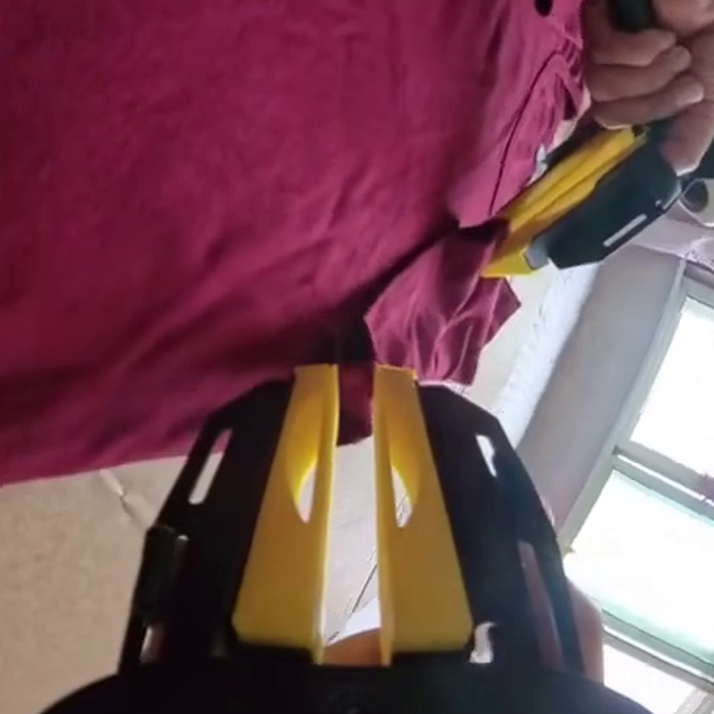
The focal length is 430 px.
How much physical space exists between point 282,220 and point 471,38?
271mm

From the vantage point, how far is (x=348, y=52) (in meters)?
0.238

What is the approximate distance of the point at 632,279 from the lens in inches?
138.94

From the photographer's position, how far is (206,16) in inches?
6.23

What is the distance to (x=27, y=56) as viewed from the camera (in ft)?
0.357

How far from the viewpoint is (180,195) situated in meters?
0.195

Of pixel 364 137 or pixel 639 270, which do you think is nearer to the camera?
pixel 364 137

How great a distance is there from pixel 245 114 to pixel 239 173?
0.105 feet

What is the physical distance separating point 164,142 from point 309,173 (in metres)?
0.105

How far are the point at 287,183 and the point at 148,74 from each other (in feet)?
0.359

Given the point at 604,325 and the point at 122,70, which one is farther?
the point at 604,325

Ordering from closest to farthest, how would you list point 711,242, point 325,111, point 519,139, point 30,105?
point 30,105, point 325,111, point 519,139, point 711,242

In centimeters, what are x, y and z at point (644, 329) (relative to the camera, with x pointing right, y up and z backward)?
(263.9, 27.7, -347.2)

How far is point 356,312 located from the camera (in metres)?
0.374

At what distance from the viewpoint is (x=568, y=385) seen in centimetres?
366.7

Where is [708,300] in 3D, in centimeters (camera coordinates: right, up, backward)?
(357.5, 62.2, -355.3)

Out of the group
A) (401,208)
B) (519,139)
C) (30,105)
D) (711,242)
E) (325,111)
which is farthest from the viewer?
(711,242)

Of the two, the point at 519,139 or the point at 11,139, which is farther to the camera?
the point at 519,139

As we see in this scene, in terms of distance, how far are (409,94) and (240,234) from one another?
0.607 feet

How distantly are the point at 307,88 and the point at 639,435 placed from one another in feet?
15.134

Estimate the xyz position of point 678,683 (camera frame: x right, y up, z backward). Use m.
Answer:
(3.450, -3.401, -2.995)

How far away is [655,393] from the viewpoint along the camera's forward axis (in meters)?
3.711

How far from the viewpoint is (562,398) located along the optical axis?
3.677 meters
